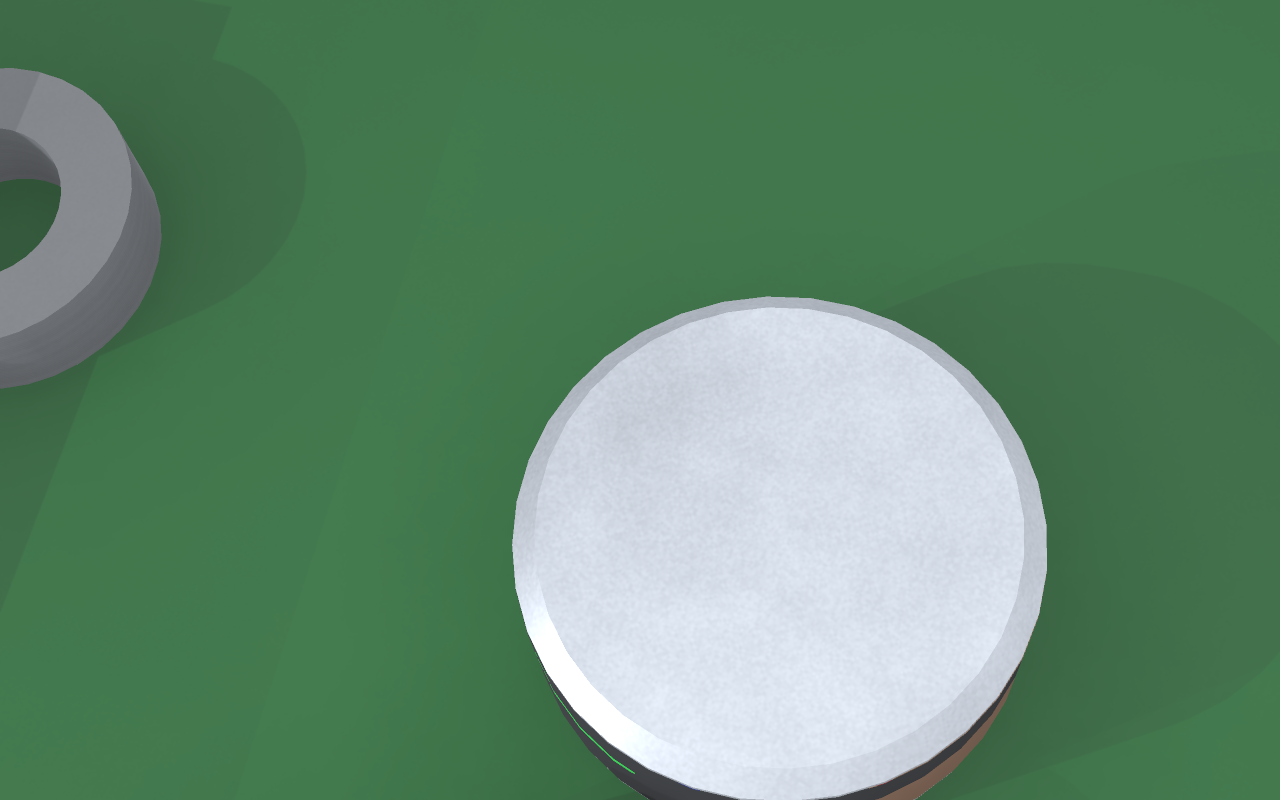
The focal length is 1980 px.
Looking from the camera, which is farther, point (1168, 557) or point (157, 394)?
point (157, 394)

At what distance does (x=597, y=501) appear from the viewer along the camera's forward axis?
31.5 centimetres

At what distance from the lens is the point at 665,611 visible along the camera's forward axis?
1.006 feet

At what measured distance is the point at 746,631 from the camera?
0.999ft

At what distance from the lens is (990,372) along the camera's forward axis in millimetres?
357

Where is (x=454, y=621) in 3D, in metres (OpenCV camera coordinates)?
(-0.032, 0.039, 0.345)

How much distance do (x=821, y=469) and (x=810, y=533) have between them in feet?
0.036

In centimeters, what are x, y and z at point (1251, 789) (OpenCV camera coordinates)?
(10.0, 6.4, 32.5)

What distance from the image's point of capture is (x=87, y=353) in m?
0.370

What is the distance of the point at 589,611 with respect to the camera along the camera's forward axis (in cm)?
30.8

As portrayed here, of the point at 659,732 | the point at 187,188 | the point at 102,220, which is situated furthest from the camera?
the point at 187,188

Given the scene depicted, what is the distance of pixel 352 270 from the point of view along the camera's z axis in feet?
1.229

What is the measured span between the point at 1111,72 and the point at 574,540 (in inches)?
5.87

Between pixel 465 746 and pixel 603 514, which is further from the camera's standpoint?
pixel 465 746

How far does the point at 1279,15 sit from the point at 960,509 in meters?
0.139

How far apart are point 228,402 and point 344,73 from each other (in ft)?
0.239

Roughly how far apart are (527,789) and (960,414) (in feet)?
0.314

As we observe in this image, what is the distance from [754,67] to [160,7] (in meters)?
0.122

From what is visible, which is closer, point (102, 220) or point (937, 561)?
point (937, 561)

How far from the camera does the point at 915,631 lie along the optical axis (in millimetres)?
303

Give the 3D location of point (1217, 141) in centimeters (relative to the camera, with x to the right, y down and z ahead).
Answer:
(10.9, -4.9, 37.3)

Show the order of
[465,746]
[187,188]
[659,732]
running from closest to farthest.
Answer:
[659,732] → [465,746] → [187,188]

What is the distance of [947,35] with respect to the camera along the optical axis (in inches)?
15.22
